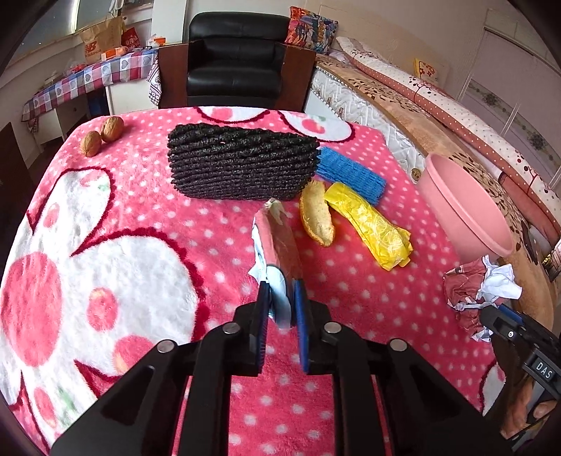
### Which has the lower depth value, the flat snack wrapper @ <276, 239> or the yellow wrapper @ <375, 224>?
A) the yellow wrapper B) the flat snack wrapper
B

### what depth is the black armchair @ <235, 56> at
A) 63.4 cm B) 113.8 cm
B

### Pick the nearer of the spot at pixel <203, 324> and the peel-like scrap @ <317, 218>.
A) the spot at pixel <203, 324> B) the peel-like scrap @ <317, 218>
A

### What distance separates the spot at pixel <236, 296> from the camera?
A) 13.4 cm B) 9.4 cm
A

